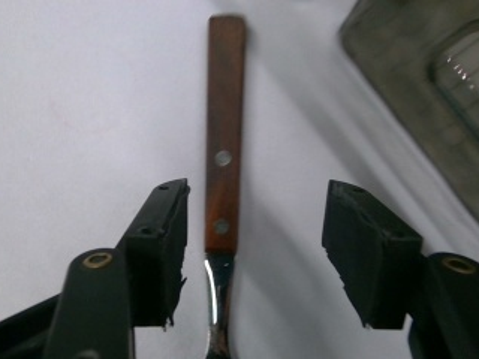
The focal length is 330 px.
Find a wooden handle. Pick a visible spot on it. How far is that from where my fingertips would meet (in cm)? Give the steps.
Where the fingertips would meet: at (249, 198), depth: about 11.2 cm
Wooden handle: at (228, 27), depth: about 13.2 cm
Ahead = object depth - fingertip depth = 13.2 - 11.2 = 2.0 cm
Right of the fingertips: about -0.7 cm
Down from the fingertips: about -6.8 cm
Total distance = sqrt(ahead^2 + right^2 + down^2) = sqrt(2.0^2 + (-0.7)^2 + (-6.8)^2) = 7.1 cm
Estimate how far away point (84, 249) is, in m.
0.13
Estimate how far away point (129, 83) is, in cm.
14.1
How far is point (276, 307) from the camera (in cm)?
13.0
